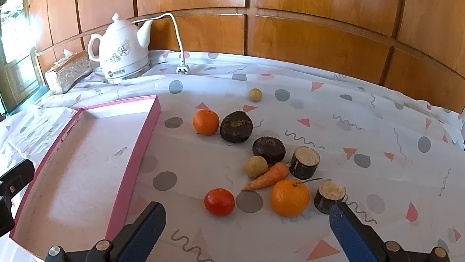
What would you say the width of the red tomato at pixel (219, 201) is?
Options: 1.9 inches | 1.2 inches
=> 1.2 inches
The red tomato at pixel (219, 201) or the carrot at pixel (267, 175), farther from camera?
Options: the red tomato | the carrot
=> the carrot
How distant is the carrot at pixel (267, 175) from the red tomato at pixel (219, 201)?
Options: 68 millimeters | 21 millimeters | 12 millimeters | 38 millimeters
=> 68 millimeters
